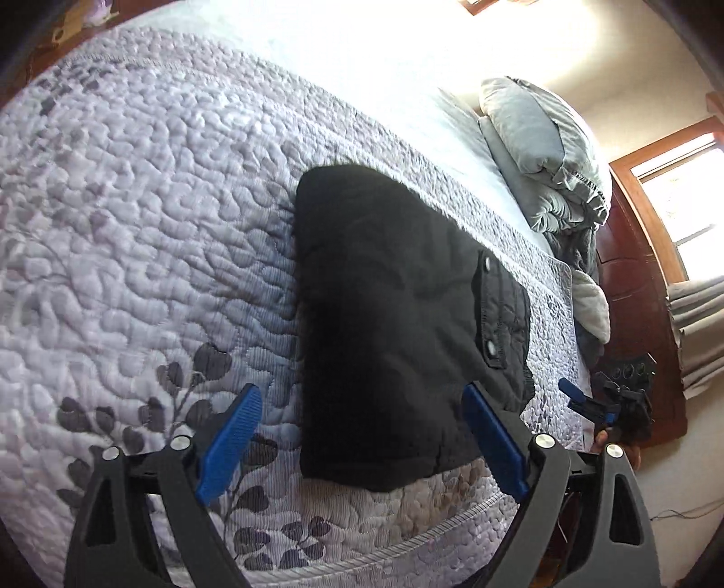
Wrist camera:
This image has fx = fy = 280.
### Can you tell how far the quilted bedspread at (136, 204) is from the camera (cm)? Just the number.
14.0

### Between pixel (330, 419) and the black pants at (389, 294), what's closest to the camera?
pixel (330, 419)

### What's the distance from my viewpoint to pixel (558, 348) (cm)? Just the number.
64.7

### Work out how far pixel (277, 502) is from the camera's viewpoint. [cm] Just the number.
14.2

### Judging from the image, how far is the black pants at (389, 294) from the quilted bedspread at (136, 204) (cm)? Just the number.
19.3

